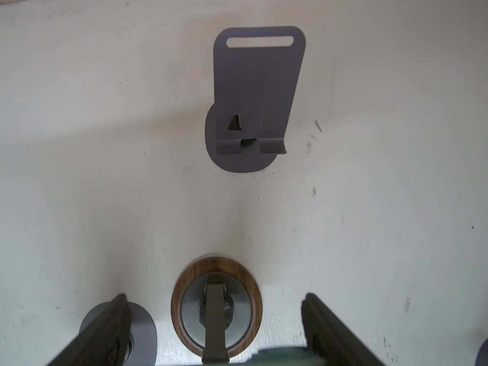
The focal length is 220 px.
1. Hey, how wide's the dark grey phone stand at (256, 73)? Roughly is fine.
Looks like 2 in.
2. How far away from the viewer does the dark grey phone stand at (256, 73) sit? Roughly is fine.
It's roughly 6 in from the lens.
